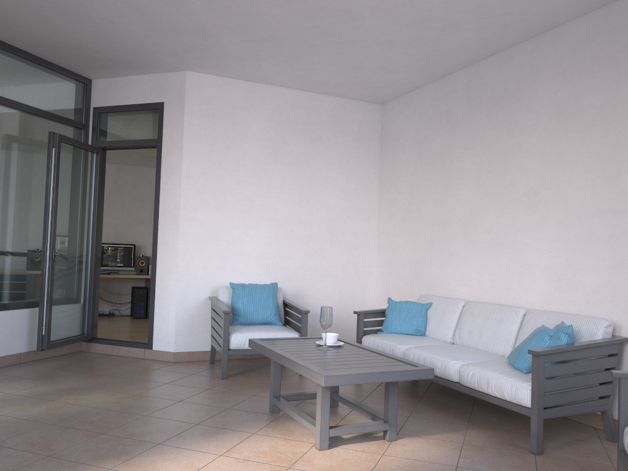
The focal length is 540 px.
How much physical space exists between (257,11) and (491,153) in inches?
89.5

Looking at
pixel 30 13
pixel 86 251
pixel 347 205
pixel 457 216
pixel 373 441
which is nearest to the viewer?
pixel 373 441

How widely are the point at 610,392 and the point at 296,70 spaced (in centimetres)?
381

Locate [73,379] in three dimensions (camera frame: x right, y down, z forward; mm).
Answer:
(-1996, 1193, 4510)

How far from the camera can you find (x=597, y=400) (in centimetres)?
334

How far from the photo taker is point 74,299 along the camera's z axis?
544 cm

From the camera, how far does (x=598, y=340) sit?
3375 mm

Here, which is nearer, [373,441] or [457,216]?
[373,441]

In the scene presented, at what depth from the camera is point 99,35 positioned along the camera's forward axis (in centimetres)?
462

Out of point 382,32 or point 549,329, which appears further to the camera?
point 382,32

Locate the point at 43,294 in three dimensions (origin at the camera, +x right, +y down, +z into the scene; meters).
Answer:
(-2.47, 0.54, 4.98)

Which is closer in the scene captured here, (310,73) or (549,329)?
(549,329)

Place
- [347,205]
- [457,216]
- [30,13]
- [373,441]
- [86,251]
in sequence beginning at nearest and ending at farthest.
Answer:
[373,441], [30,13], [457,216], [86,251], [347,205]

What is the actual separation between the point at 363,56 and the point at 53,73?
3.08 metres

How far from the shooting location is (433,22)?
414cm

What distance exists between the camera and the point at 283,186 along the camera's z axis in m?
5.86

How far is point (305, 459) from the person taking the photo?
293 cm

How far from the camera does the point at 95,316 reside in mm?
5857

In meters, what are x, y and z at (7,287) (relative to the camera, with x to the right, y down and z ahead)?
(-2.79, 0.48, 4.96)

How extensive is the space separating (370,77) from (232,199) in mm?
1861

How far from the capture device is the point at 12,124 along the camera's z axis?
16.3 ft

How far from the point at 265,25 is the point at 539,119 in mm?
2273

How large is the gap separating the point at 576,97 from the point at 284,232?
3085 mm
